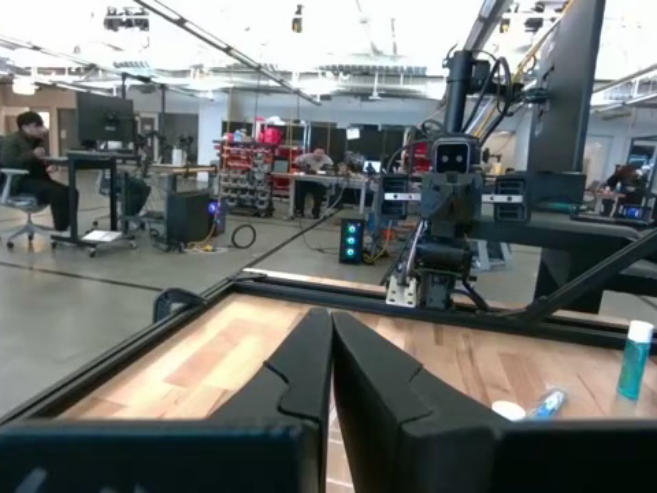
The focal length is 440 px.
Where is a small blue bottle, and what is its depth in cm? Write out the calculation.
Pixel: (637, 349)
Opposite edges: (626, 397), (643, 322)
Size in pixels = √((643 - 626)² + (397 - 322)²) = 77 px
Physical size ≈ 8.4 cm
Distance from the camera = focal length × physical size / size in pixels = 440 × 8.4 / 77 = 48.0 cm
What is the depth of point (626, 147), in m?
4.191
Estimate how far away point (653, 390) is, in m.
0.482
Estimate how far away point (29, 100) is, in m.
4.766
